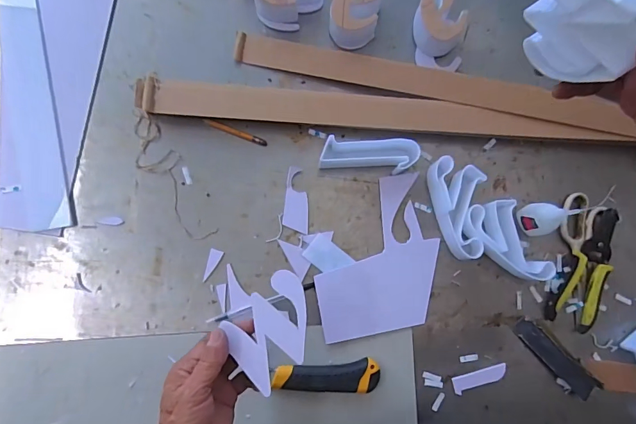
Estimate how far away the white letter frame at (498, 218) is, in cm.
55.0
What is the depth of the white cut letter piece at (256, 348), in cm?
40.8
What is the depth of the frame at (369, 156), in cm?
54.3
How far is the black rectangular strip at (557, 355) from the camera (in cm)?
55.4
